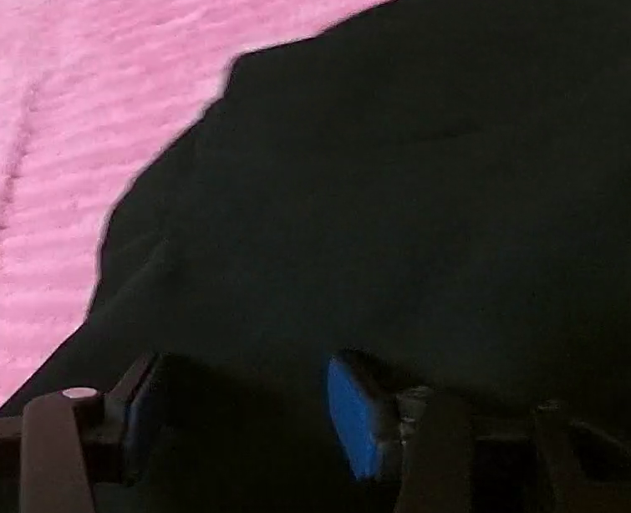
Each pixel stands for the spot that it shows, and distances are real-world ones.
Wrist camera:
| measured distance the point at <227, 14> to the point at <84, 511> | 28.9 centimeters |
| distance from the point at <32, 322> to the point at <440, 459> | 23.3 centimeters |
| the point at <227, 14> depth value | 30.9 centimeters |
